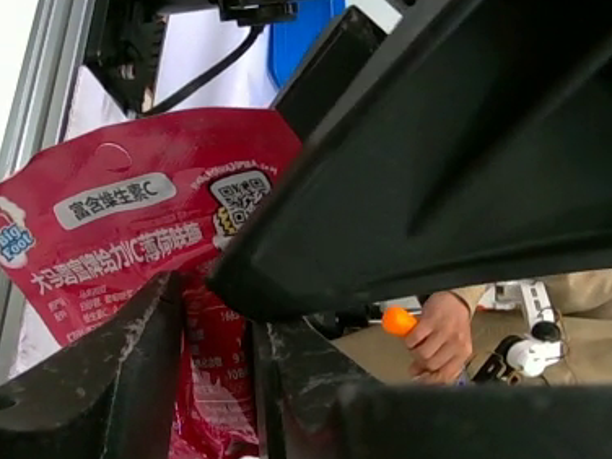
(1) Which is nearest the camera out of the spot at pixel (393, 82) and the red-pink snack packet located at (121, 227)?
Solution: The spot at pixel (393, 82)
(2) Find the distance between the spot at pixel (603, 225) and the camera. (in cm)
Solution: Around 11.8 cm
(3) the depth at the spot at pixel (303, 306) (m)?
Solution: Around 0.112 m
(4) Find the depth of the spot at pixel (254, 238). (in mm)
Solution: Around 107 mm
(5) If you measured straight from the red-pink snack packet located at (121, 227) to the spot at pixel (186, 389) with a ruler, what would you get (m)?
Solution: Around 0.039 m
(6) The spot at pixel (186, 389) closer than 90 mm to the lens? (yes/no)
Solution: No
